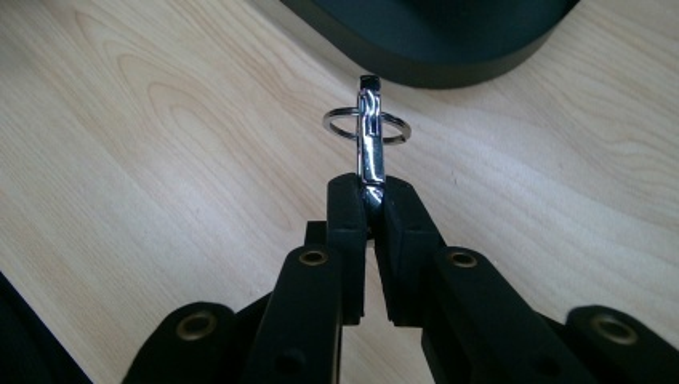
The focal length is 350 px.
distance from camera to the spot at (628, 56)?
0.189 meters

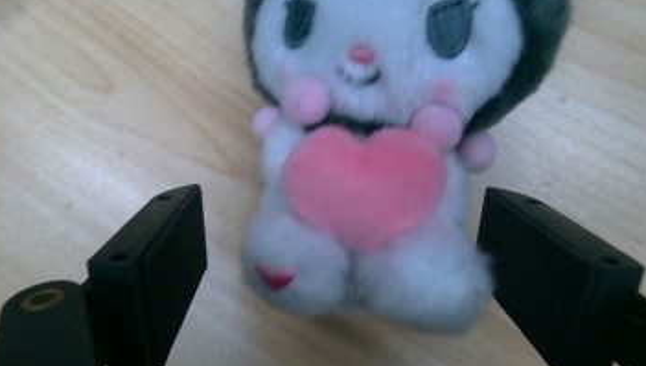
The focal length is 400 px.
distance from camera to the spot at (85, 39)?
0.126 meters

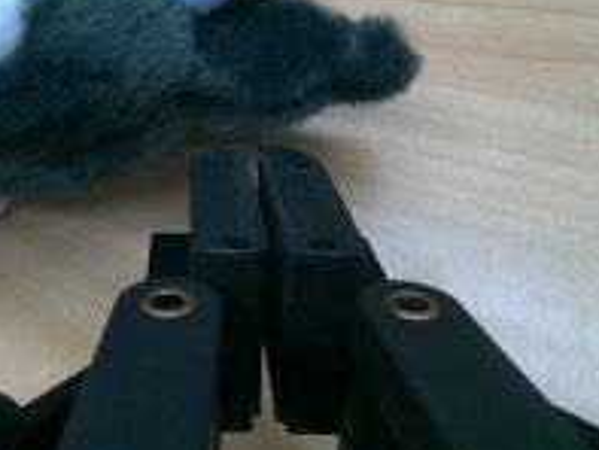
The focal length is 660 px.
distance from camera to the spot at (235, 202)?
0.087 meters

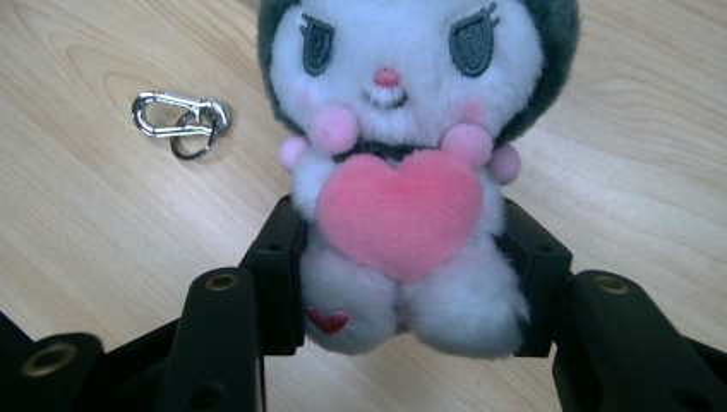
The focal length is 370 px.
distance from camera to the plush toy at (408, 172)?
0.075 meters

